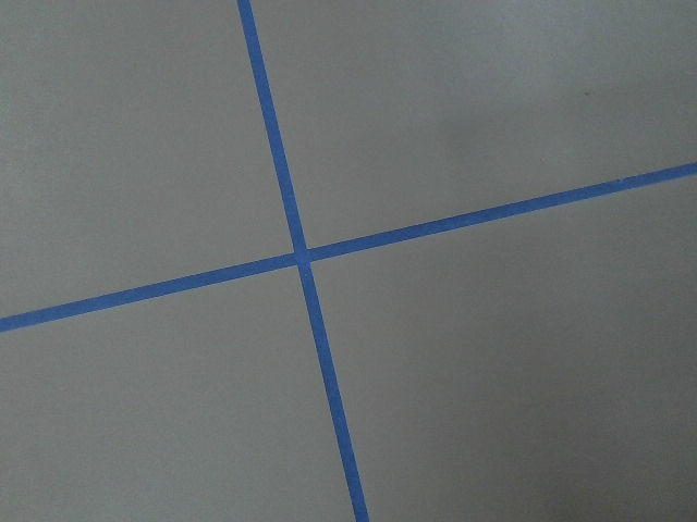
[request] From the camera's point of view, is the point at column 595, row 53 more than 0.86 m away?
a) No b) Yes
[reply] a
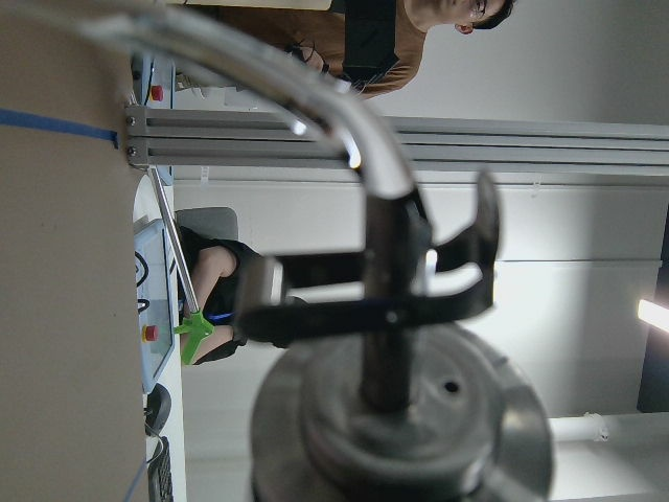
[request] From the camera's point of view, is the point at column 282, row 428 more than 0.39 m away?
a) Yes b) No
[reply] b
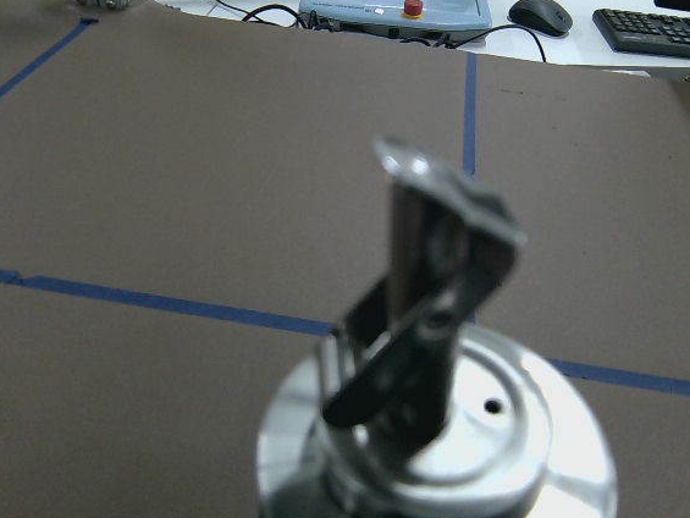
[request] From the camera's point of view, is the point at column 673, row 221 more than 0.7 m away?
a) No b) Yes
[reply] a
